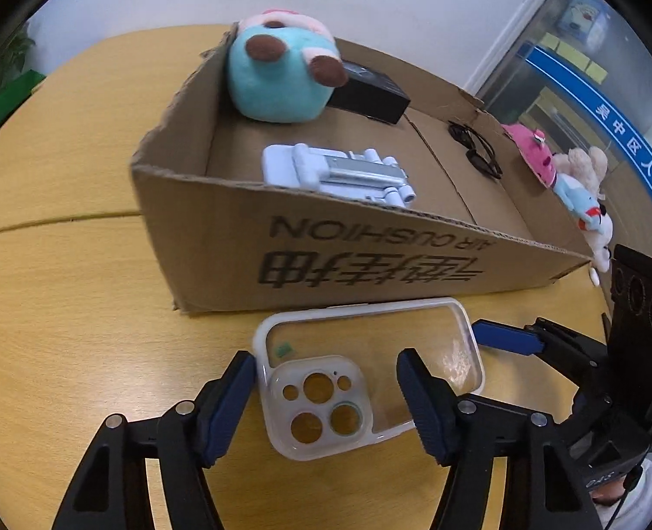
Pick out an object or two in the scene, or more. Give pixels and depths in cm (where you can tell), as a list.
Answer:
- cardboard box [369, 251]: 8.9 cm
- phone stand [339, 173]: 16.6 cm
- table [88, 330]
- plush toy [278, 74]: 15.3 cm
- phone case [369, 373]: 13.4 cm

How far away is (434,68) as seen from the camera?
72.7cm

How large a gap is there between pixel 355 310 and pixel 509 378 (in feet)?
0.515

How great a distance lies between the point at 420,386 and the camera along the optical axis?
0.271 feet

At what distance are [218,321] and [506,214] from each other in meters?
0.368

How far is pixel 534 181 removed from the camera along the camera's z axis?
11.91 inches

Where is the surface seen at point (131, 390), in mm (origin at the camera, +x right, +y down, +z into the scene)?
(-94, 58, 92)

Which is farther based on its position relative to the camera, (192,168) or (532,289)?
(532,289)

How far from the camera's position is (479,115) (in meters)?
0.389

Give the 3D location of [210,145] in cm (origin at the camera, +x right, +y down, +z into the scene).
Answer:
(-8.4, -8.9, 16.8)

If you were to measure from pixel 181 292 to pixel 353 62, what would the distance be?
366 millimetres

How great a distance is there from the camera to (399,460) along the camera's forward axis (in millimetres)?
115

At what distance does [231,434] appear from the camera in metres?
0.074

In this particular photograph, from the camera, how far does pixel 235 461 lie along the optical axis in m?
0.093

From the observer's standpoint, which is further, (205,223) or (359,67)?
(359,67)

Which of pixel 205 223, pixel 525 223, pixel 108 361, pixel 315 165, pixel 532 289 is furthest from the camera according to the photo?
pixel 525 223

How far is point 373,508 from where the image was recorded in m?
0.096

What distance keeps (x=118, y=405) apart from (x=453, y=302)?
21.4 centimetres
